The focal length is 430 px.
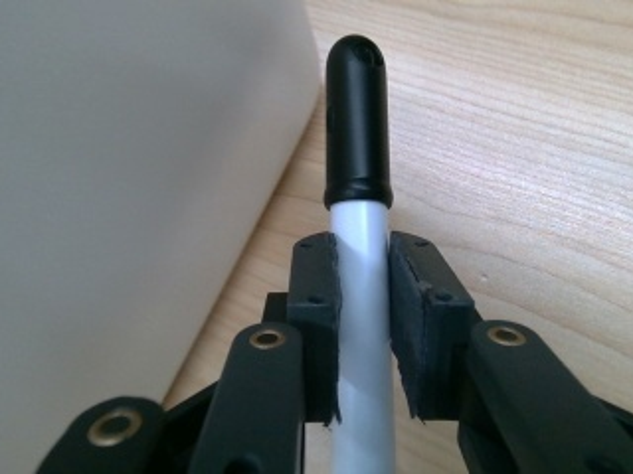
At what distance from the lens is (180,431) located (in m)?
0.062

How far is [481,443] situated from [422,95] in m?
0.133

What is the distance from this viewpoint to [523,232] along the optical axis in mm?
144

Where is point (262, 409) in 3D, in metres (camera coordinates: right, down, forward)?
(-0.007, 0.022, 0.054)

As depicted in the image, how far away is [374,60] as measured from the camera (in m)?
0.098

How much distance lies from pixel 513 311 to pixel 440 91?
0.086m

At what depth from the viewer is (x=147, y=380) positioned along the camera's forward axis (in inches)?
5.03

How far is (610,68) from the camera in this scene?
0.498 ft

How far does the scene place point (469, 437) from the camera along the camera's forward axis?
0.070m

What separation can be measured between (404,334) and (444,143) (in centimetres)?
9.8

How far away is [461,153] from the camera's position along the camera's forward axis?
156mm

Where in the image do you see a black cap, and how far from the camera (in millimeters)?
(359, 127), 95 millimeters

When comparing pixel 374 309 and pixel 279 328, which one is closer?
pixel 279 328

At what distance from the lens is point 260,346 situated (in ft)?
0.221

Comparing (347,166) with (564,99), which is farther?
(564,99)

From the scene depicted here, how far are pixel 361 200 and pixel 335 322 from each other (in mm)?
32

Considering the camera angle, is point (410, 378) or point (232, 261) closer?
point (410, 378)

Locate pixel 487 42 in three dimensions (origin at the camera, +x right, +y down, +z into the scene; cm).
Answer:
(6.7, -7.6, 16.5)
